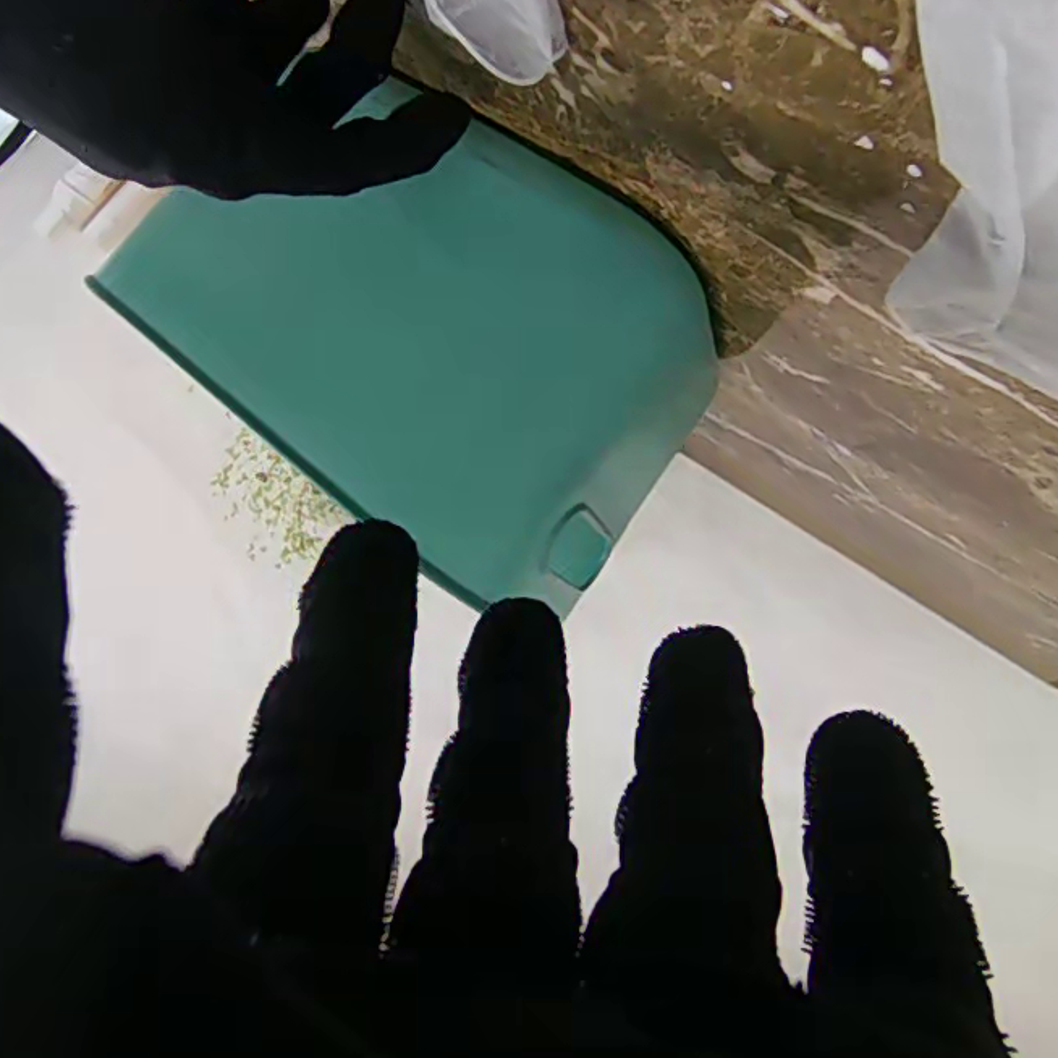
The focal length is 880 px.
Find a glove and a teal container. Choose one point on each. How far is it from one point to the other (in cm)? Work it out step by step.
Glove: at (75, 12), depth: about 20.0 cm
Teal container: at (442, 327), depth: about 31.5 cm
Offset in the image plane: about 9.8 cm
Depth offset = 31.5 - 20.0 = 11.5 cm
Straight-line distance = sqrt(offset in the image plane^2 + depth offset^2) = sqrt(9.8^2 + 11.5^2) = 15.1 cm
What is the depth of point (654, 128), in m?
0.264
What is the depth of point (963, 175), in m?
0.186
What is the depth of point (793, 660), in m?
0.588
